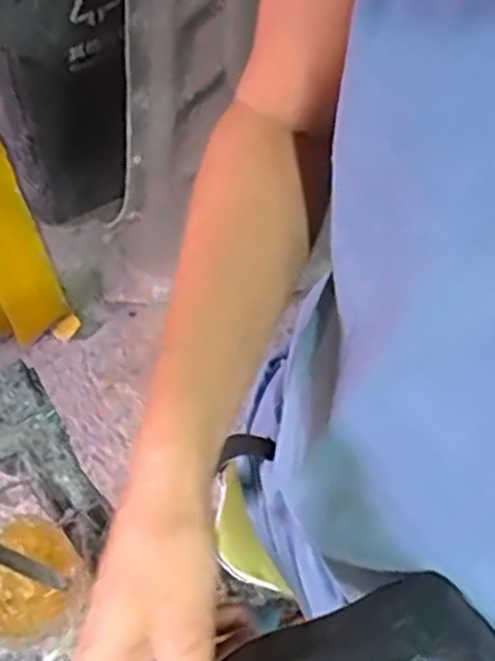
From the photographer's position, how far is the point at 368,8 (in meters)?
0.267

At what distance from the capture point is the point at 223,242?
1.304 feet

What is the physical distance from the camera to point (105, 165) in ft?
4.891

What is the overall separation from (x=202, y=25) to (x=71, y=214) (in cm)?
56.6

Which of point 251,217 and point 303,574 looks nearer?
point 251,217

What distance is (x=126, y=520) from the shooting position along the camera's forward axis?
1.139 ft

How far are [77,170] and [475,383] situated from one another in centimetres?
124.8

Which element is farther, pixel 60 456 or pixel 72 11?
pixel 72 11

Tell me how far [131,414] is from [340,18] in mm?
1194

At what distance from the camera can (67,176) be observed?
1437mm

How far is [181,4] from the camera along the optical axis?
1076mm

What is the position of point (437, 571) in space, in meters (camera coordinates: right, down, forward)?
(0.086, 0.109, 0.368)

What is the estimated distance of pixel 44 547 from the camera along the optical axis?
54.3 cm

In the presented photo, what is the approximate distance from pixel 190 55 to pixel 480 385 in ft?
3.127

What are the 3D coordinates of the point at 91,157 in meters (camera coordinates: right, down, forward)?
(-0.296, -0.329, 1.447)

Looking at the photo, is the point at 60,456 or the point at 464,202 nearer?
the point at 464,202

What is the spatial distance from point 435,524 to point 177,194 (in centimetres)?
107.0

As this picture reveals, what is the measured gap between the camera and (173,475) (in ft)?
1.141

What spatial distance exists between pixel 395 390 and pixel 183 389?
0.317 feet

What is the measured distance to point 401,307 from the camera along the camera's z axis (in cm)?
31.8

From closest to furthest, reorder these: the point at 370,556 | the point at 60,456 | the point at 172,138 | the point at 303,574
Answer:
the point at 370,556 < the point at 303,574 < the point at 60,456 < the point at 172,138

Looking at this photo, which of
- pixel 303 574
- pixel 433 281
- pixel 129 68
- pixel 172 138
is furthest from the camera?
pixel 172 138

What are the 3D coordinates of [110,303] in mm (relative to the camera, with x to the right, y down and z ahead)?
(-272, -55, 1531)
